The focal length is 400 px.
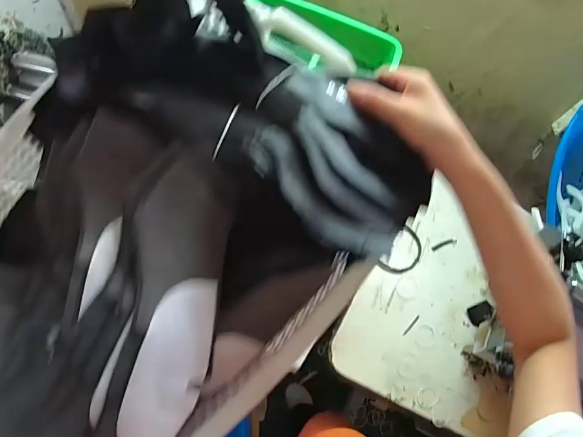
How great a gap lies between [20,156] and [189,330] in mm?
268

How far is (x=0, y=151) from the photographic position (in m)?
0.318

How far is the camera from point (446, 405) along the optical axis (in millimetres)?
644

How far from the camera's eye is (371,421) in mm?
1253

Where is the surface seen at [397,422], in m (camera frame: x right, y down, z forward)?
(0.396, 0.674, 1.205)

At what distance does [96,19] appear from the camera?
0.332m

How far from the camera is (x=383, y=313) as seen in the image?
28.55 inches

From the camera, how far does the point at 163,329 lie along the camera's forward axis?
287 mm

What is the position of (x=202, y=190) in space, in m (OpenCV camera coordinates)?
(-0.071, -0.023, 0.317)

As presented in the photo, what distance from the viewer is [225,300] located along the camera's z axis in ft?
1.087

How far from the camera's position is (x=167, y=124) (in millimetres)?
314

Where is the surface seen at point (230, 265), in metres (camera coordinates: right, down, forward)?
(-0.052, 0.040, 0.333)

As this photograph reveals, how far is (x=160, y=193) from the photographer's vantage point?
30.2cm
